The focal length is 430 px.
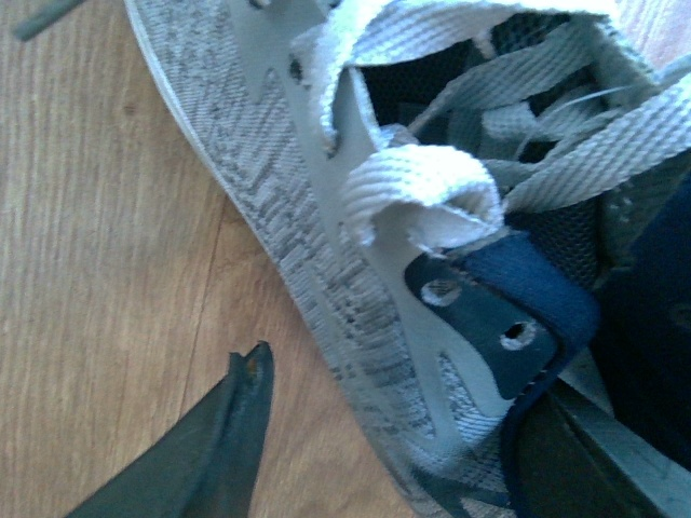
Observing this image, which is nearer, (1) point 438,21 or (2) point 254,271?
(1) point 438,21

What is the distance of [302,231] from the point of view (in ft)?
0.277

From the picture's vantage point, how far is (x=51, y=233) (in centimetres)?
13.2

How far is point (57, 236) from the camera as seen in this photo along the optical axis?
0.434 feet

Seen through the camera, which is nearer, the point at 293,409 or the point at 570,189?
the point at 570,189

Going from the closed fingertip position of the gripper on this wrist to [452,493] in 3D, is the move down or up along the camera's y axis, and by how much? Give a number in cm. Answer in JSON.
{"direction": "down", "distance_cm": 2.4}

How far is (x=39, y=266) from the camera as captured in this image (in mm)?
134

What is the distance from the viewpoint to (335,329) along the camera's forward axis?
8.5 cm

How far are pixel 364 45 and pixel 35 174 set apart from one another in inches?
4.47

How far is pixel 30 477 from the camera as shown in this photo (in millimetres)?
152

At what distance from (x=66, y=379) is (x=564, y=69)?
16.8cm

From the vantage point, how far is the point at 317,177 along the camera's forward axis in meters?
0.076

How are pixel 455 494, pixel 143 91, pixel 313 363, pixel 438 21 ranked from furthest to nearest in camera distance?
pixel 313 363
pixel 143 91
pixel 455 494
pixel 438 21

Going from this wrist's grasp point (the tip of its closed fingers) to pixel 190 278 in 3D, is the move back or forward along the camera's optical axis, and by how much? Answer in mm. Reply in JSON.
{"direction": "forward", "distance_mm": 42}

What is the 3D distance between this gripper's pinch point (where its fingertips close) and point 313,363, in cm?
6.3

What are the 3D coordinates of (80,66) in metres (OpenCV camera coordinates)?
(-0.075, -0.056, 0.121)

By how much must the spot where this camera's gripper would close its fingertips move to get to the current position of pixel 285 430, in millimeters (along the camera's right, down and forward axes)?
(-32, 42, 64)

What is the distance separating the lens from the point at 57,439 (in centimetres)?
15.1

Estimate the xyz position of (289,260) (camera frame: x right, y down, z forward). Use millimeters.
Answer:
(-12, -1, 91)

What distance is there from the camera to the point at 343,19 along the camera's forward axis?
6.3cm

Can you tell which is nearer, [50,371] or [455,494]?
[455,494]

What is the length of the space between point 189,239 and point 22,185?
0.050 m

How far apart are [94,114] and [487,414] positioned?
0.130m

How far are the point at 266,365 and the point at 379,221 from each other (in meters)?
0.043

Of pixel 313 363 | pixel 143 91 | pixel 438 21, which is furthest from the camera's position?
pixel 313 363

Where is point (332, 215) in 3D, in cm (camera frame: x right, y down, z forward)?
(-0.2, -0.9, 7.6)

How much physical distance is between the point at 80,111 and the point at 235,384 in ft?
0.320
